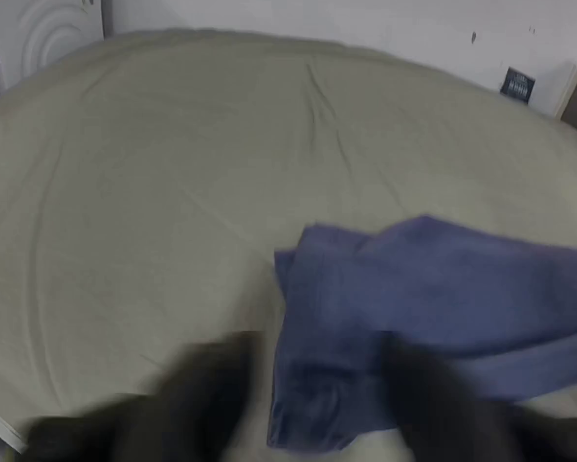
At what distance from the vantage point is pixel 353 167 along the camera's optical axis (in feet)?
0.948

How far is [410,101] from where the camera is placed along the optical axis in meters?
0.464

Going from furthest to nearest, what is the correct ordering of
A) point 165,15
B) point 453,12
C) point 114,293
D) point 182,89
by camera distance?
point 165,15, point 453,12, point 182,89, point 114,293

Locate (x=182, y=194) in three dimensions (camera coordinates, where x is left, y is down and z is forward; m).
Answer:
(0.097, -0.032, 0.240)

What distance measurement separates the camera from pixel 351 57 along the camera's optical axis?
66.4 cm

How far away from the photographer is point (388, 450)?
0.406 feet

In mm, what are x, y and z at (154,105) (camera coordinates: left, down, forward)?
(202, -179, 354)

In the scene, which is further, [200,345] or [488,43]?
[488,43]

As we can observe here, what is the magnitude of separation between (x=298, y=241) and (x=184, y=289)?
0.093m

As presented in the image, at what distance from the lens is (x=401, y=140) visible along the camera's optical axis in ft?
1.126

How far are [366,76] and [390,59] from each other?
1.075ft

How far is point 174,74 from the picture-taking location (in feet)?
1.464

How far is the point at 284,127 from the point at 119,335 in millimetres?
287

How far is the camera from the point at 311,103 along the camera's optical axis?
39.0 cm

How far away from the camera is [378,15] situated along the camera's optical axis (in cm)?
80.8

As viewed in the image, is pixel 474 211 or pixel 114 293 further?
pixel 474 211

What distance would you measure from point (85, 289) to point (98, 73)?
1.822 ft

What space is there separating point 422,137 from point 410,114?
0.083 meters

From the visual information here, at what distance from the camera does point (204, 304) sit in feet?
0.580

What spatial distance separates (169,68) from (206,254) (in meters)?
0.477

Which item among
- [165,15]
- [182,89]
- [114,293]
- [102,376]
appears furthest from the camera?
[165,15]

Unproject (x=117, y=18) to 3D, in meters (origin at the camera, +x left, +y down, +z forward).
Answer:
(0.844, -0.967, 0.893)

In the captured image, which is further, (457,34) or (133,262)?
(457,34)
